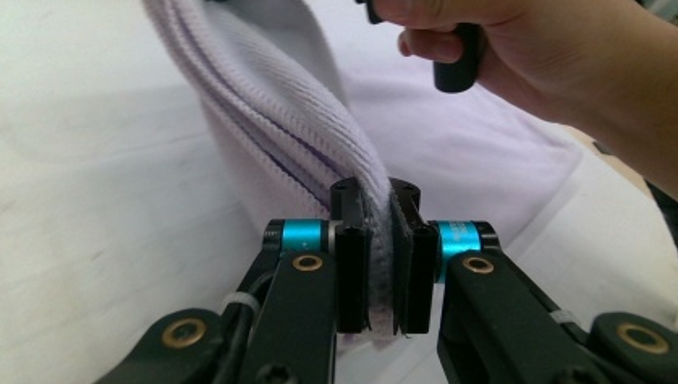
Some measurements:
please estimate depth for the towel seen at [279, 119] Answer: approximately 10.5cm
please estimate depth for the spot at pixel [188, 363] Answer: approximately 4.8cm
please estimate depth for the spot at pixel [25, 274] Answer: approximately 14.1cm
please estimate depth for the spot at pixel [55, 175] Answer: approximately 17.1cm
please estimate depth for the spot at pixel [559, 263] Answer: approximately 25.4cm
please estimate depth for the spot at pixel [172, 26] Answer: approximately 11.2cm
